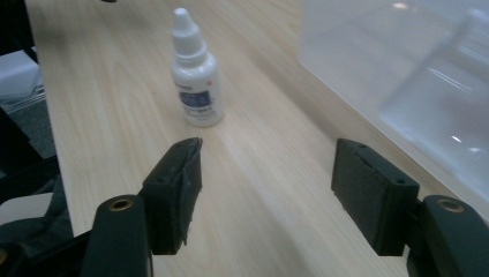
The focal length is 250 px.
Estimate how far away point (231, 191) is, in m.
0.17
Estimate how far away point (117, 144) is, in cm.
18.8
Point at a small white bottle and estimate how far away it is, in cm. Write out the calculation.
Location: (194, 66)
Edge pixels: (171, 70), (216, 64)
Size in the image = √((216 - 171)² + (70 - 64)²) = 45 px
Actual size ≈ 2.8 cm
Distance = focal length × actual size / size in the image = 250 × 2.8 / 45 = 15.6 cm
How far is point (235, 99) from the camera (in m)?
0.21
